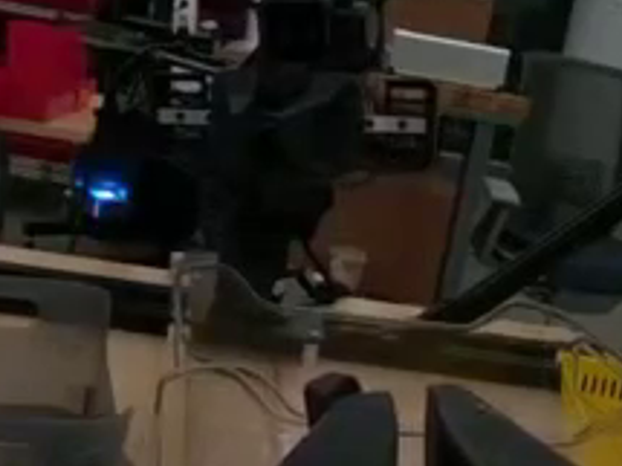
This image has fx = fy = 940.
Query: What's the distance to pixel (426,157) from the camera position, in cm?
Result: About 60.0 centimeters.
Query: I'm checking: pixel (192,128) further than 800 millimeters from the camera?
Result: No.
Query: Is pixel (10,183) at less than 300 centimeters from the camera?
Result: Yes.
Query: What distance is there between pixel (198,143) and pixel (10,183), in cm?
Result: About 191.3 centimeters.
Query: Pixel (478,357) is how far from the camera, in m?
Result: About 0.726 meters.
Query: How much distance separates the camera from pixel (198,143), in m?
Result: About 0.621 meters.
